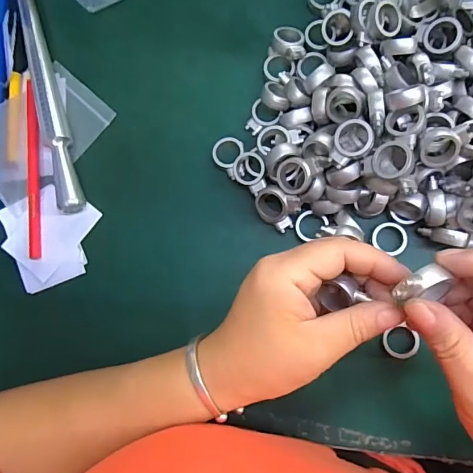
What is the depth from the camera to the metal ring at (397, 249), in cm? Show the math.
Opposite edges: (370, 239), (408, 239)
Real size across the line of sight ≈ 2.8 cm
Apparent size = 408 - 370 = 38 px
Focal length ≈ 430 px
Depth = focal length · real size / apparent size = 430 · 2.8 / 38 = 31.7 cm
